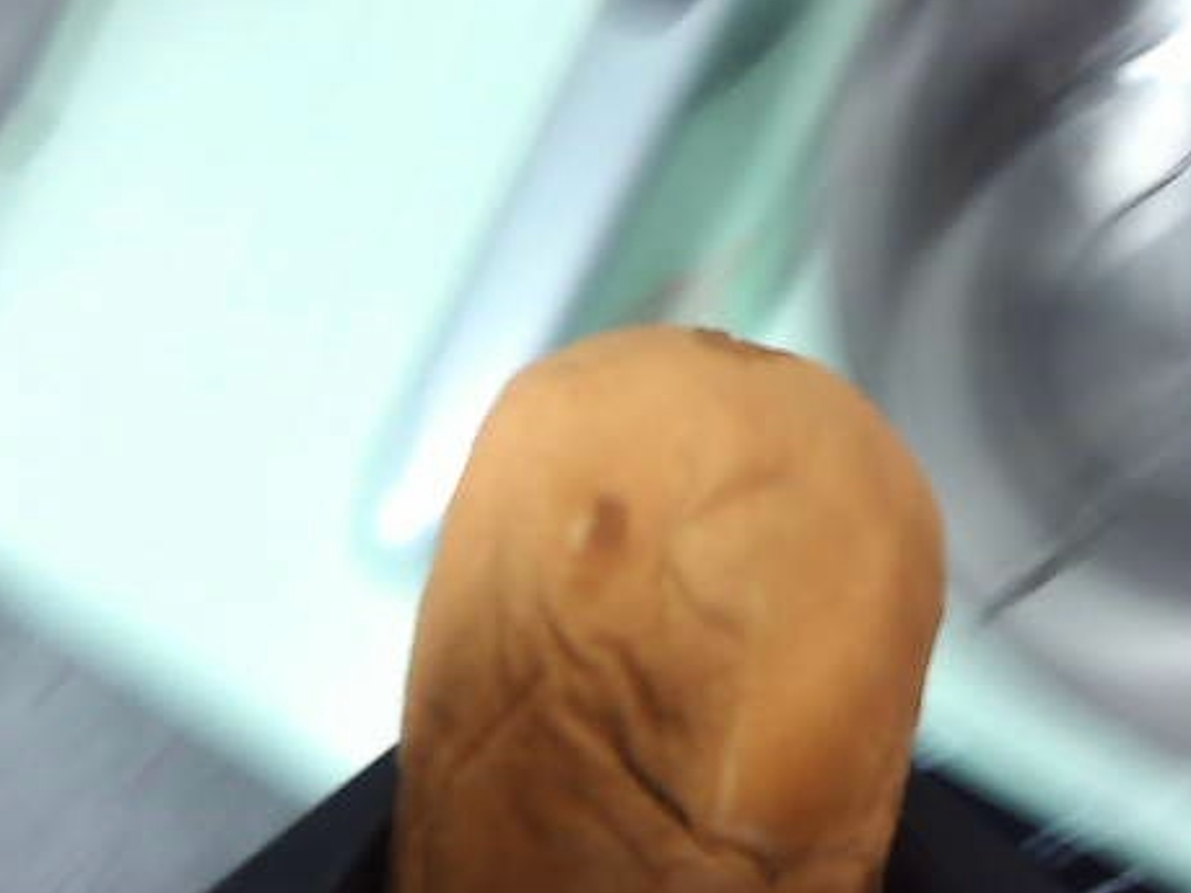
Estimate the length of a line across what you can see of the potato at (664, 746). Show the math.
True span ≈ 4.2 cm
Edge pixels: (409, 700), (902, 790)
Apparent span = √((902 − 409)² + (790 − 700)²) = 501 px
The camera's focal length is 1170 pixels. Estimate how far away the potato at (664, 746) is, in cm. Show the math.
Distance from the camera = focal length × true span / apparent span = 1170 × 4.2 / 501 = 9.8 cm
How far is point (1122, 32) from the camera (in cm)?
19.4
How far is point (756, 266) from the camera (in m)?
0.23
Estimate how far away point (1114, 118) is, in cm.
19.9
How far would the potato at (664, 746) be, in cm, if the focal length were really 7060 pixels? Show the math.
Distance from the camera = focal length × true span / apparent span = 7060 × 4.2 / 501 = 59.2 cm
